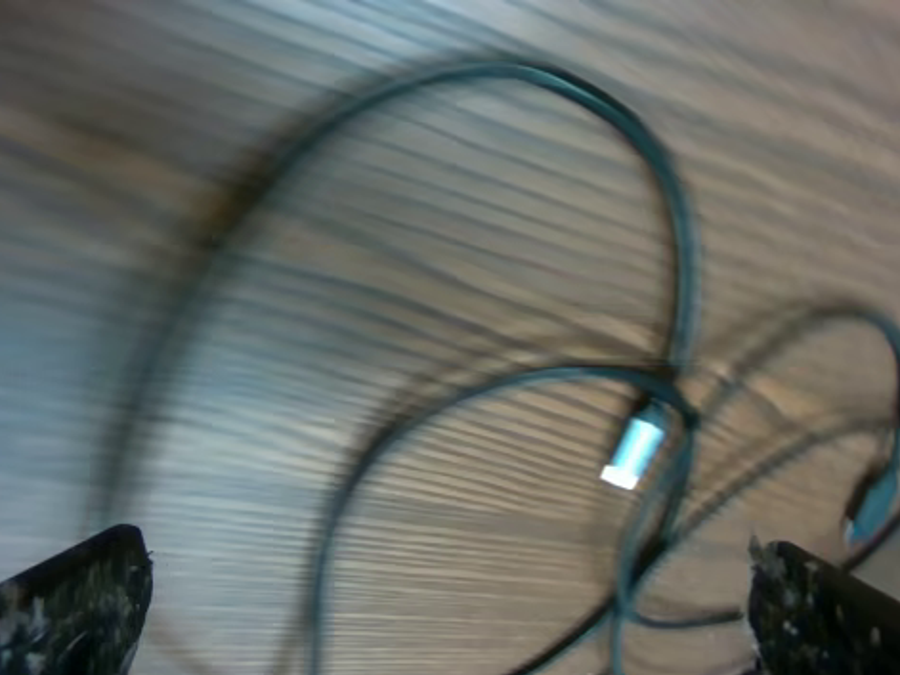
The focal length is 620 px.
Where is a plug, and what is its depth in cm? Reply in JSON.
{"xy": [641, 438], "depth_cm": 19.4}
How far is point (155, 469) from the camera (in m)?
0.148
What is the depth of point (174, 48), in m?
0.105
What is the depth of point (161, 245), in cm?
12.1
